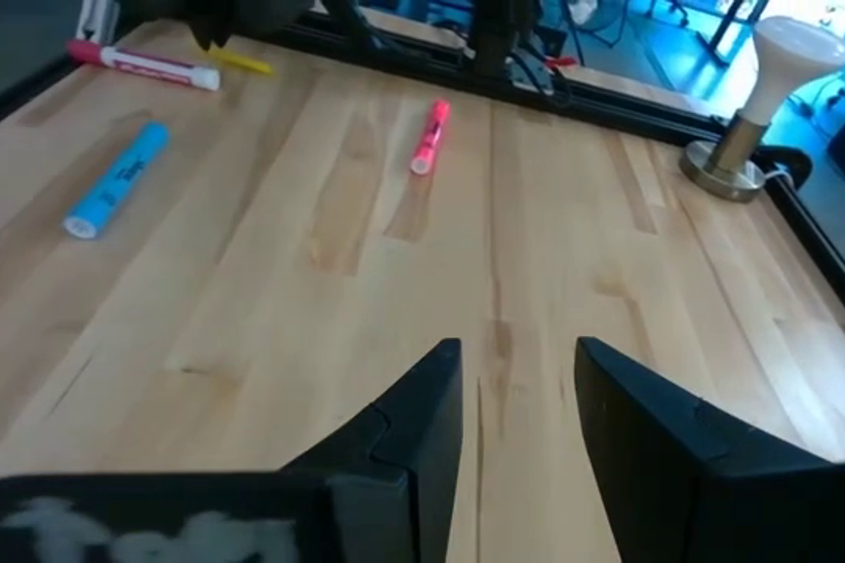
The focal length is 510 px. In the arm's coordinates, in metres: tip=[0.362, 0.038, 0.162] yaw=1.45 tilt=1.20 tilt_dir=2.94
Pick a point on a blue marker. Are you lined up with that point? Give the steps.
Blue marker: at (88, 218)
Where the gripper would land, going straight down: below the picture
Error right in the picture ≈ -0.224 m
Error up in the picture ≈ 0.181 m
Picture right, in the arm's axes = (cos(yaw), sin(yaw)) = (cos(1.45), sin(1.45)) = (0.121, 0.993)
Picture up, in the arm's axes = (-sin(yaw), cos(yaw)) = (-0.993, 0.121)
Move = error right × picture right + error up × picture up = -0.224 × (0.121, 0.993) + 0.181 × (-0.993, 0.121) = (-0.207, -0.201) m
Target = tip + move = (0.362, 0.038) + (-0.207, -0.201) = (0.155, -0.163) m
Distance to move = √((-0.207)² + (-0.201)²) = 0.289 m
Lined up (within 0.02 m)? 0.289 ≥ 0.02, so no
